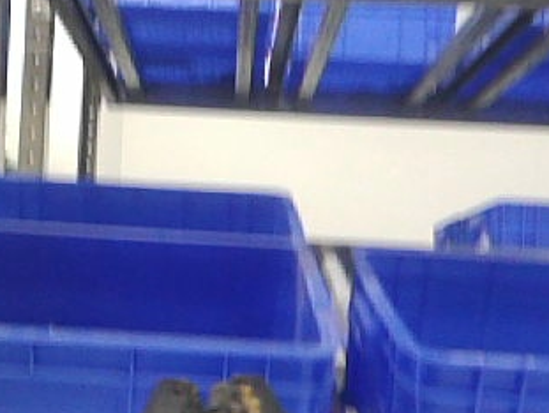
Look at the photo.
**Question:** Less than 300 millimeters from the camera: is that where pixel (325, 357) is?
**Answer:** no

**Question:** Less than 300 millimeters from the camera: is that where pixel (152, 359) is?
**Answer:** no

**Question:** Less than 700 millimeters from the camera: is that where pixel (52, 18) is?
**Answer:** no

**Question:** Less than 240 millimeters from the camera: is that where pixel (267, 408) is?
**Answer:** yes

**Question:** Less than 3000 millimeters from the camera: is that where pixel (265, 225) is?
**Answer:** yes

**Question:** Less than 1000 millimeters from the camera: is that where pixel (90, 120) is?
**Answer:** no

